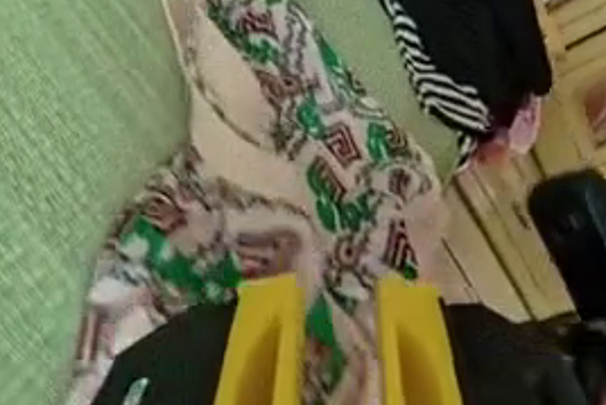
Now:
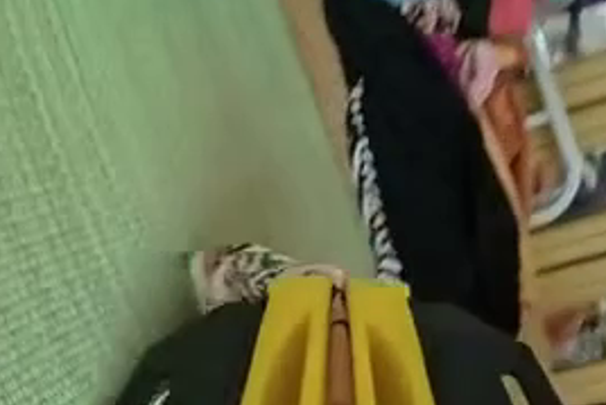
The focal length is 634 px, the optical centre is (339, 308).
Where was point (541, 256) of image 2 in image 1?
[562, 32]
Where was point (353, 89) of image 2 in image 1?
out of view
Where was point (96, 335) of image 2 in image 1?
[123, 59]
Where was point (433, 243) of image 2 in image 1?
out of view
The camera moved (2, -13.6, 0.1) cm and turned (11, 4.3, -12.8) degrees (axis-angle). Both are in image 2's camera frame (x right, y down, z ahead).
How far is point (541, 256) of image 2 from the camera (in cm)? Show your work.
In image 1: (562, 32)
Lens distortion: too large to triangulate
Depth ≈ 161.9 cm
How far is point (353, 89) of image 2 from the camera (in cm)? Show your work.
In image 1: out of view, so can't triangulate
Depth ≈ 88.8 cm
